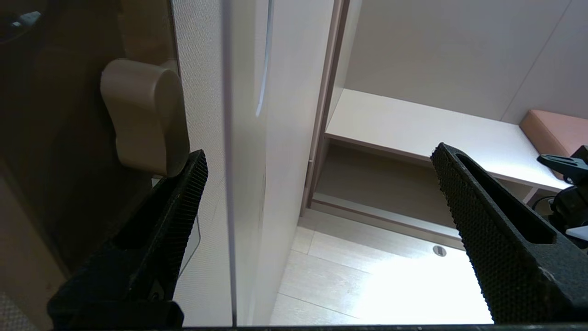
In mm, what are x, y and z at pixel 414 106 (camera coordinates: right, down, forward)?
(562, -293, 1397)

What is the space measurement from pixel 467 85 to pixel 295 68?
3.680 feet

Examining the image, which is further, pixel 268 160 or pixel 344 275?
pixel 344 275

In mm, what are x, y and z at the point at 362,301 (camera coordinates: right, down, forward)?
(238, 466, 1047)

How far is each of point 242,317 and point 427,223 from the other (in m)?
1.003

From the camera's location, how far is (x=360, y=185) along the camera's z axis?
4.740 ft

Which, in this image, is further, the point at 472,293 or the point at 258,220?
the point at 472,293

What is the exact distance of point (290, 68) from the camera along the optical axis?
19.26 inches

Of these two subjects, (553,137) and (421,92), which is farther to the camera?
(421,92)

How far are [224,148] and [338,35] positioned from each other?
78.5 cm

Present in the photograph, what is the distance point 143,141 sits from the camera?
9.0 centimetres

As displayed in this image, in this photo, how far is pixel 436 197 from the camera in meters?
1.423

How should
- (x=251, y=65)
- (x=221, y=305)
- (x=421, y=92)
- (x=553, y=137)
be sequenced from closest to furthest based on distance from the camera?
(x=251, y=65)
(x=221, y=305)
(x=553, y=137)
(x=421, y=92)

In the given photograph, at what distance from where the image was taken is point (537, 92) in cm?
125.2

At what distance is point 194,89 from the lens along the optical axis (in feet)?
0.656

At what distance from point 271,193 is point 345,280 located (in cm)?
68.7

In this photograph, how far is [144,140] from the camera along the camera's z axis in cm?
9.0

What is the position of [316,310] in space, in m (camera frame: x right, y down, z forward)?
(0.074, 0.479, 1.008)

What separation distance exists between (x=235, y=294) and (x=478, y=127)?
127.9 centimetres

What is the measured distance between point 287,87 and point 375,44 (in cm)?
102.8

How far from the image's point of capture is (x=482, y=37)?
1211 millimetres

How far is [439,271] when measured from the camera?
1.170 metres

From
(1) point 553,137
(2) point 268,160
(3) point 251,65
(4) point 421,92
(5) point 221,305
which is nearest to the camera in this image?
(3) point 251,65
